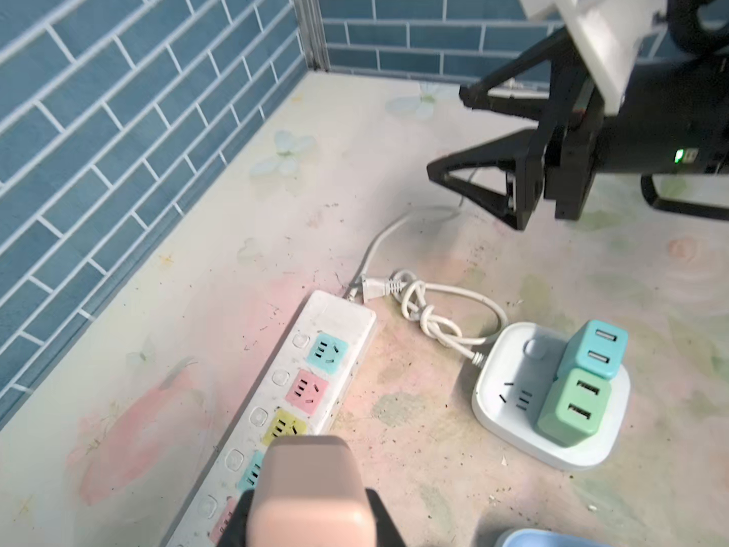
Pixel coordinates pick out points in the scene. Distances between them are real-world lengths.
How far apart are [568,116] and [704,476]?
279mm

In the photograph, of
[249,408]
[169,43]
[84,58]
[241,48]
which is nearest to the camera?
[249,408]

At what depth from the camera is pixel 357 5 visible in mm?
641

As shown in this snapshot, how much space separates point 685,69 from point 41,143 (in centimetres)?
56.0

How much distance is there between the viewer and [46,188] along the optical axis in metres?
0.365

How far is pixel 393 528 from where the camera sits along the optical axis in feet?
0.245

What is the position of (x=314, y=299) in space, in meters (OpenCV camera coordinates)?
(-0.059, 0.029, 0.377)

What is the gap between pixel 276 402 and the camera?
317 millimetres

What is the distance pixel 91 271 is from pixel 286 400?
35.9 cm

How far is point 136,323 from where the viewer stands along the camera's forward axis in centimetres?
41.9

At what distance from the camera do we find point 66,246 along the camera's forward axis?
0.398 m

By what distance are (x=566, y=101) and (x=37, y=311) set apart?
584 mm

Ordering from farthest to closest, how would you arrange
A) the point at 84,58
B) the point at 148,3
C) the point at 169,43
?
the point at 169,43, the point at 148,3, the point at 84,58

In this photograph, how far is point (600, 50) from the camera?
0.198m

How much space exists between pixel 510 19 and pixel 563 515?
1.980ft

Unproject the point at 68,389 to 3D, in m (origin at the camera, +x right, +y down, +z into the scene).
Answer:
(-0.382, 0.139, 0.375)

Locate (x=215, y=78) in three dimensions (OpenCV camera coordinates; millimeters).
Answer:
(-250, -300, 554)

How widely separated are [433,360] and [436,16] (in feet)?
1.746

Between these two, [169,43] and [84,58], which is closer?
[84,58]

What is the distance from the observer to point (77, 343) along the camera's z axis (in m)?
0.408

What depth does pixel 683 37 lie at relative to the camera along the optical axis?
8.54 inches

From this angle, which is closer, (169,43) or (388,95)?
(169,43)

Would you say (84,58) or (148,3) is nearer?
(84,58)
